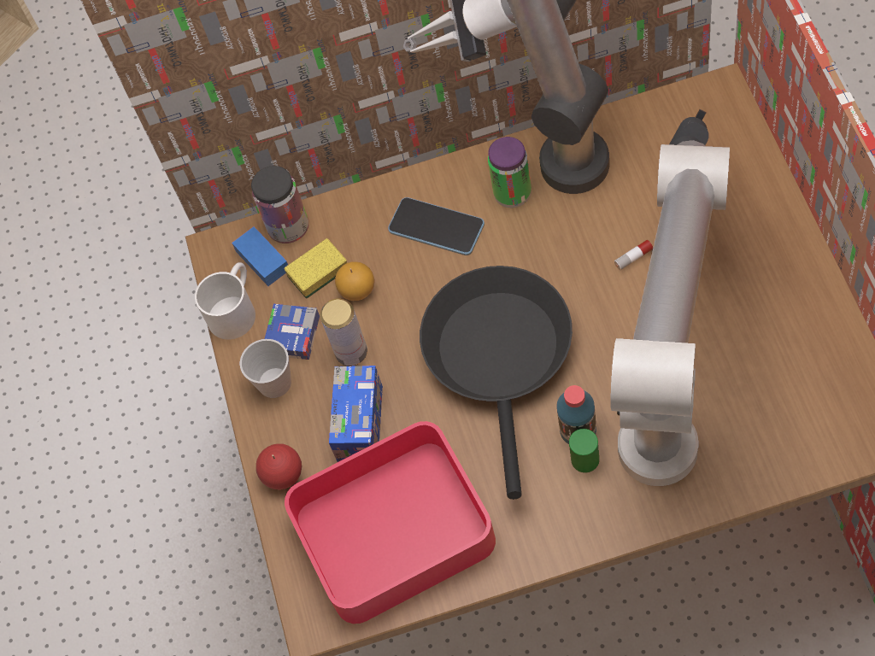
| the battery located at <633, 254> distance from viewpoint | 2.49m |
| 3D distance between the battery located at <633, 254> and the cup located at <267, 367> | 0.62m |
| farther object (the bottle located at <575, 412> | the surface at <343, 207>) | The surface at <343, 207> |
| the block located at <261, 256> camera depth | 2.57m |
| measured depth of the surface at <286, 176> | 2.50m |
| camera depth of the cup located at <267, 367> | 2.49m |
